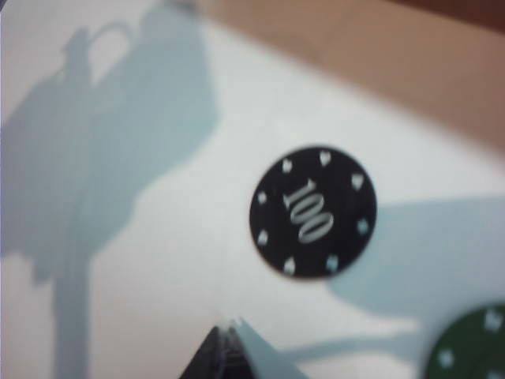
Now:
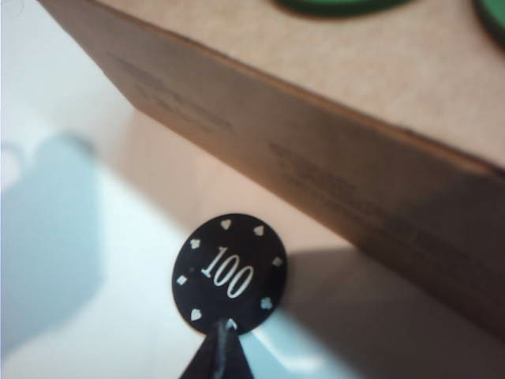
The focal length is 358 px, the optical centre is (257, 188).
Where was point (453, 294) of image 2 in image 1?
out of view
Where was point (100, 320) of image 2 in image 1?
[237, 154]
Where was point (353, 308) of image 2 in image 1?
out of view
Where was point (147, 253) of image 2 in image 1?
[277, 91]
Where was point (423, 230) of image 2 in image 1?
out of view
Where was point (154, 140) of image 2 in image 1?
out of view
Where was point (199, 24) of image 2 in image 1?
out of view
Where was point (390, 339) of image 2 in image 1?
out of view
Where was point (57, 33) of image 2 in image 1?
out of view
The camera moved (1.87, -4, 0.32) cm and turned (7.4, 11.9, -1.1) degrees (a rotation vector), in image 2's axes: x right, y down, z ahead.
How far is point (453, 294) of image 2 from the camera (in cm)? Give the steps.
In image 1: out of view, so can't triangulate
Estimated depth ≈ 7.9 cm
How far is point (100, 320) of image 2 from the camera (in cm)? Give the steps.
In image 1: (237, 154)
Lens distortion: small
Without the rotation = (237, 154) rotated by (-7.4, -11.9, 1.1) degrees = (161, 199)
Disparity in y = 199 - 320 = -121 px
Pixels from centre = 199 - 188 = 11 px
Depth = (focal length · move down - pixels from centre · move ahead) / disparity = (358 · (-4) - 11 · 0.32) / (-121) = (-1432 - 3.52) / (-121) = -1435.52 / (-121) = 11.9 cm
